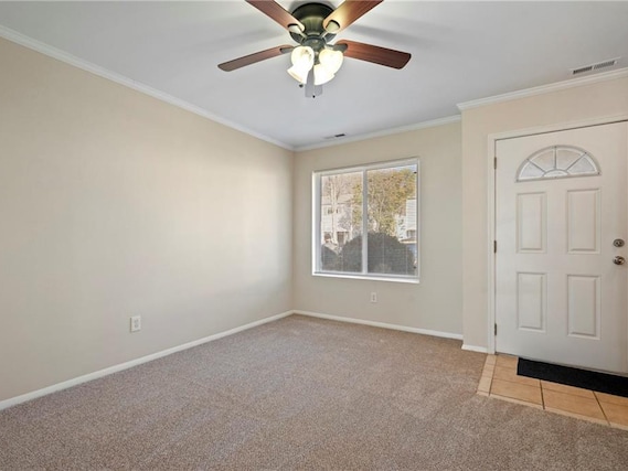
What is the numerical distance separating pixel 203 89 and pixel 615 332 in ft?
13.2

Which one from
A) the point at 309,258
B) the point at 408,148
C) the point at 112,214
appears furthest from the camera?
the point at 309,258

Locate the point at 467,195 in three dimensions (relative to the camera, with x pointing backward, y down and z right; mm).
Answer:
(-3344, -398, 1532)

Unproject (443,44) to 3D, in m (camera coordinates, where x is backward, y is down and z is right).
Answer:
(-2.29, -1.31, 0.89)

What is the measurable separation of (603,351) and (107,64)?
4.60m

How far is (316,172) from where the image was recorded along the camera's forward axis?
15.4 feet

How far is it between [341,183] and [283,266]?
1.42m

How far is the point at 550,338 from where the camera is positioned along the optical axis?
9.76ft

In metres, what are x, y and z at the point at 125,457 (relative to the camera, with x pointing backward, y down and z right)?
(-1.63, 1.12, -0.96)

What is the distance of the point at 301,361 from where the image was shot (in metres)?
2.96

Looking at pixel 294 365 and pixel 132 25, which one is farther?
pixel 294 365

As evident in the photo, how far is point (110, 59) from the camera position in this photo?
7.93 feet

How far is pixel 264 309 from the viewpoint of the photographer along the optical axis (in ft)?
14.0

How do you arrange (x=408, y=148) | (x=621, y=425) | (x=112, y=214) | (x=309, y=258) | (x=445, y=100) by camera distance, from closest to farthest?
(x=621, y=425), (x=112, y=214), (x=445, y=100), (x=408, y=148), (x=309, y=258)

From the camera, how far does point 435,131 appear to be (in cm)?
379

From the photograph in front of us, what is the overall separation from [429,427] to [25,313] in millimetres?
2719

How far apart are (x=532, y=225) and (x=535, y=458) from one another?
200 centimetres

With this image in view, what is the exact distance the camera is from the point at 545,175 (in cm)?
300

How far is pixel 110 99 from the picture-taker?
8.72ft

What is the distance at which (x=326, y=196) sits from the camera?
470 centimetres

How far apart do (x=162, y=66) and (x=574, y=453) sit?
363 centimetres

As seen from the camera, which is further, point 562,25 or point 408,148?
point 408,148
